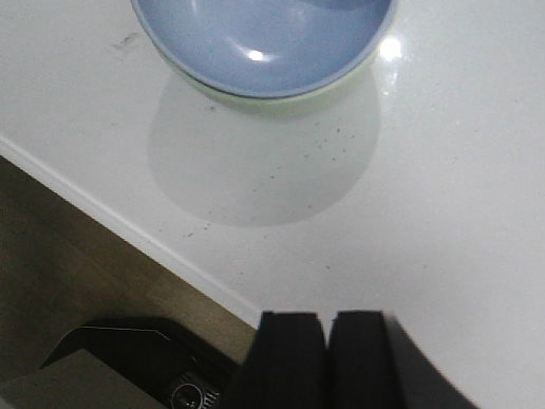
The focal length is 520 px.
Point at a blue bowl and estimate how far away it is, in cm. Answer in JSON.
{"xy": [254, 33], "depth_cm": 33.1}
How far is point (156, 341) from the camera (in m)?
0.911
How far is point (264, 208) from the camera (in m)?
0.301
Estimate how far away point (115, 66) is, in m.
0.330
